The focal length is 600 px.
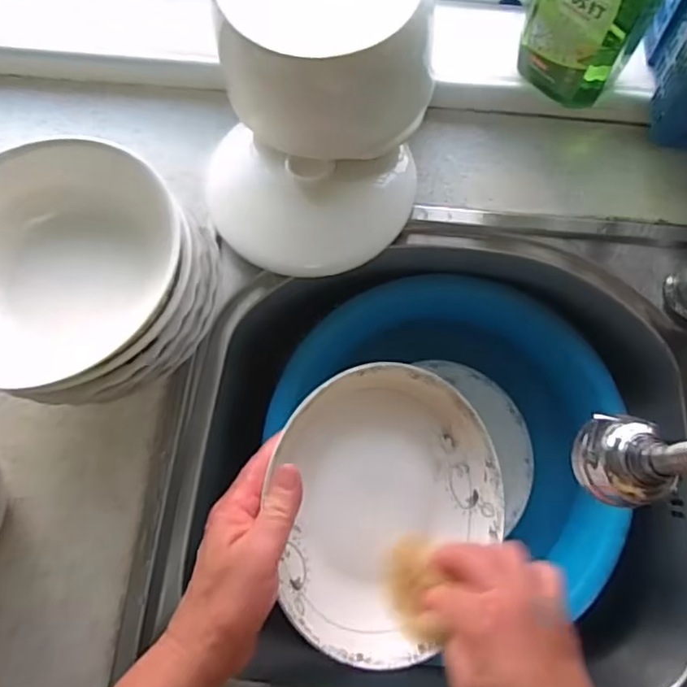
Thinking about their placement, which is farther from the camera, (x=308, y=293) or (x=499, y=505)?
(x=308, y=293)

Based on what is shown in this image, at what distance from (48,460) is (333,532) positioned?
0.234m

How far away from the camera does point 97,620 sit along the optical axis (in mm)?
494

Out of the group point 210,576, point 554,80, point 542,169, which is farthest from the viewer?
point 542,169

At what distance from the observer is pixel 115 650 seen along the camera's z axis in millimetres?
490

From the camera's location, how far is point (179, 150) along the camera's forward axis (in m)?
0.577

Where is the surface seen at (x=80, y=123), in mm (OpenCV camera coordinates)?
(-253, -218, 591)

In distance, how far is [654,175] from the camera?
540 mm

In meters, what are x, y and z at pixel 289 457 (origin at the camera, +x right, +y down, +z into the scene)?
(-0.033, 0.074, 0.436)

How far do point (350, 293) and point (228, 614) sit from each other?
0.986 feet

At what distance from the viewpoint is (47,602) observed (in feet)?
1.632

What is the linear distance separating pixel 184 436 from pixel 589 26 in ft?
1.498

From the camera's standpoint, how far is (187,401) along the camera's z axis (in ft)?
1.716

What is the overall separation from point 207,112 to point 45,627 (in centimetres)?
46.0

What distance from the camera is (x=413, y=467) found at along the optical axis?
0.493m

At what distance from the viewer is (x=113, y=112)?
60.4 centimetres

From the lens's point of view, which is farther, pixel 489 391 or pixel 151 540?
pixel 489 391

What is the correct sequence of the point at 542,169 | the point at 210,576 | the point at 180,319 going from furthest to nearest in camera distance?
the point at 542,169
the point at 180,319
the point at 210,576

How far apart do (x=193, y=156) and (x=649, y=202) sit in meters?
0.441

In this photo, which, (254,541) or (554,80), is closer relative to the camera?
(254,541)

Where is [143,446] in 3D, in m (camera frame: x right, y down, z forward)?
(-0.156, 0.077, 0.523)

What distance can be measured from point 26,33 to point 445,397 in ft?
1.858

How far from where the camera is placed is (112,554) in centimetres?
50.3
